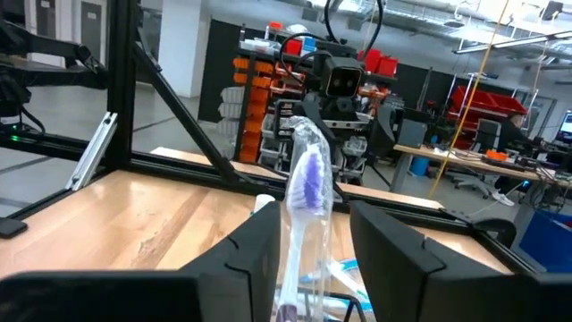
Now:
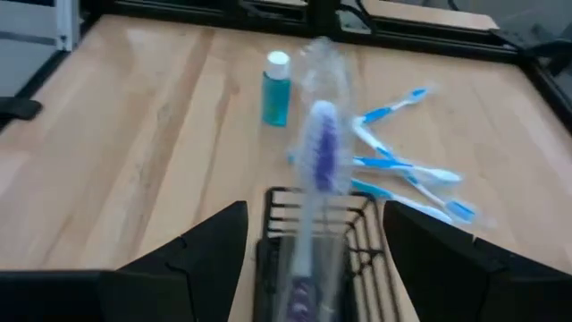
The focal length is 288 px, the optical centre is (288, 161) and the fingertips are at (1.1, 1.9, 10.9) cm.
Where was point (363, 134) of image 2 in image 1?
[341, 276]
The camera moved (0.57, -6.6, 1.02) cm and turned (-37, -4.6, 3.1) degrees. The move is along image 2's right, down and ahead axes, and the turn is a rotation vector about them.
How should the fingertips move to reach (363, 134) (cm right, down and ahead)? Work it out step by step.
Same point in image 1: (341, 276)
Lens distortion: small
Without the rotation = (341, 276) rotated by (37, 4.6, -3.1) degrees = (365, 79)
Shift in y = 79 − 134 = -55 px
Pixels from centre = 79 − 161 = -82 px
Depth = (focal length × move down − pixels from centre × move ahead) ÷ shift = (288 × (-6.6) − (-82) × 1.02) ÷ (-55) = (-1900.8 − (-83.64)) ÷ (-55) = -1817.16 ÷ (-55) = 33.0 cm
Right of the camera = (x − centre x) × depth ÷ focal length = (363 − 288) × 33.0 ÷ 288 = 8.6 cm
Down from the camera = (y − centre y) × depth ÷ focal length = (134 − 161) × 33.0 ÷ 288 = -3.1 cm
From the fingertips = (right, down, depth) − fingertips = (8.6, -3.1, 33.0) − (1.1, 1.9, 10.9) = (7.5, -5.0, 22.1) cm
Would closing now pinch that exact spot? no
